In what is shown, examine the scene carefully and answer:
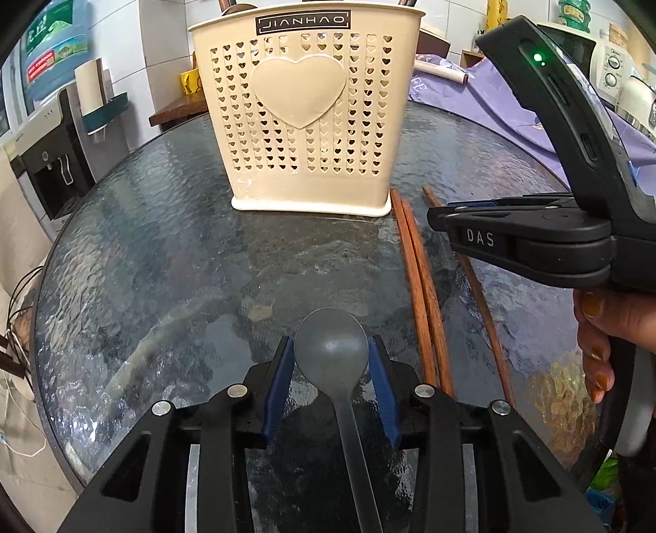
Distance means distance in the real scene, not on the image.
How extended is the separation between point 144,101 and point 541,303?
3.532 feet

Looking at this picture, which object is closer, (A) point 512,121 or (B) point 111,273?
(B) point 111,273

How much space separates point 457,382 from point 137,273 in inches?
9.01

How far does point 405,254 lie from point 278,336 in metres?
0.095

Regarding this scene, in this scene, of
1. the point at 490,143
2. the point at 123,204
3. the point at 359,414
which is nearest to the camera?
the point at 359,414

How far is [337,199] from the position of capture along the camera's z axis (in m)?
0.193

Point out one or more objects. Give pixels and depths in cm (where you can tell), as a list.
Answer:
- cream holder (305, 116): 14.1 cm
- glass table (141, 243)
- grey spoon (331, 344): 11.9 cm

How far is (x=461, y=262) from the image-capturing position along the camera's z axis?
169 mm

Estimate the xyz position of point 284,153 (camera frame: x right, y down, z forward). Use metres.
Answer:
(-0.030, -0.078, 0.165)

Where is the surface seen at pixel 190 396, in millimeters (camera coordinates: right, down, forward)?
(-72, 67, 110)

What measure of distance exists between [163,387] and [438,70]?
35.42 inches

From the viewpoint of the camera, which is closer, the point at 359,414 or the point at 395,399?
the point at 395,399

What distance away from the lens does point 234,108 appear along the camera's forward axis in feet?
0.459

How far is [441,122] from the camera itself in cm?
40.0

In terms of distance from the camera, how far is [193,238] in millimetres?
188

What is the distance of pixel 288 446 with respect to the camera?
0.317ft

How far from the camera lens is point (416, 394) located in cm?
7.2

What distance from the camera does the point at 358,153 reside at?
16.0cm
